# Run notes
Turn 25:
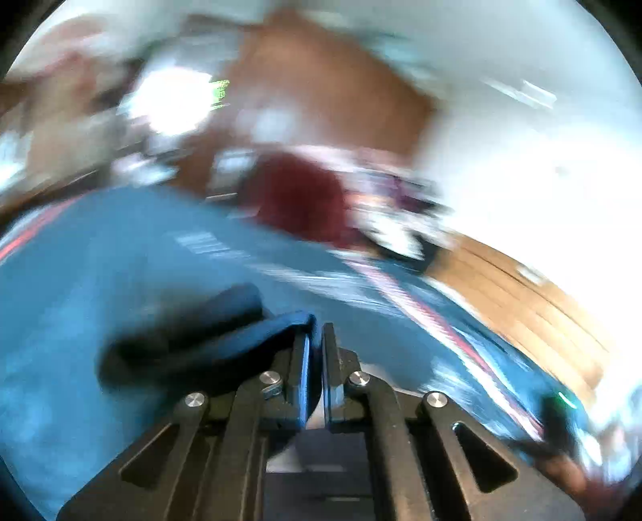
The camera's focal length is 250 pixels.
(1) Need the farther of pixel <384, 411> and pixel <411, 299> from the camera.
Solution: Pixel <411, 299> is the farther one.
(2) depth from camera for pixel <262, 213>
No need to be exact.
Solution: 1.4 metres.
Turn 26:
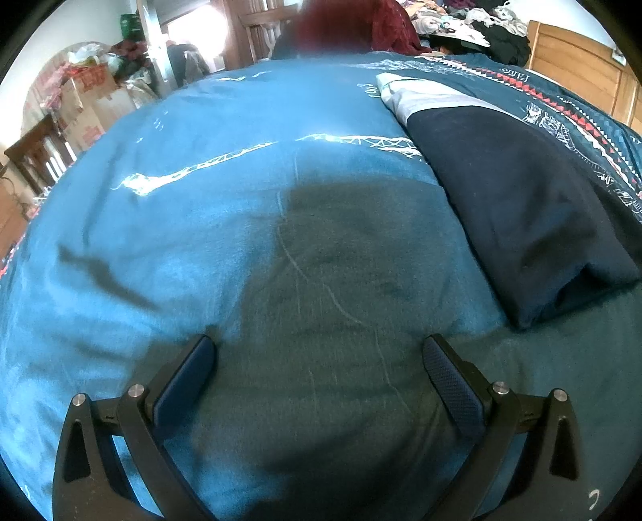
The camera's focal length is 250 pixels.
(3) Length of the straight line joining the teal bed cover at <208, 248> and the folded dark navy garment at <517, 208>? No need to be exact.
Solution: I get 0.2 metres.
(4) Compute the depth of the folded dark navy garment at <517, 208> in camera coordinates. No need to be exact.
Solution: Roughly 0.1 metres from the viewpoint.
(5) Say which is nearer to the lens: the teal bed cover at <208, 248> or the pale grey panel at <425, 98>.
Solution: It looks like the teal bed cover is nearer.
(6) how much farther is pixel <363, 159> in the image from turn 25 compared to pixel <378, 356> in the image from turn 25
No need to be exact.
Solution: About 1.3 metres.
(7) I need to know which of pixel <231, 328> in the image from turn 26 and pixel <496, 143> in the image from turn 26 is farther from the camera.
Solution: pixel <496, 143> in the image from turn 26
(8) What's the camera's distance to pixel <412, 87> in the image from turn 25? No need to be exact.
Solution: About 1.8 metres.
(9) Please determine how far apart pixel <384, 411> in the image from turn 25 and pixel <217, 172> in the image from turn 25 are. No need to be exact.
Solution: Estimated: 1.9 metres.
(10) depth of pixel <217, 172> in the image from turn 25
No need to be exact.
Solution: Roughly 1.7 metres from the viewpoint.
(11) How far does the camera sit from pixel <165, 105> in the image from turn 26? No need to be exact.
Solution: 0.4 metres, roughly.
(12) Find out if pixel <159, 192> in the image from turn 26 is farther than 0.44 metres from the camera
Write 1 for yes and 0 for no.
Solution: 0
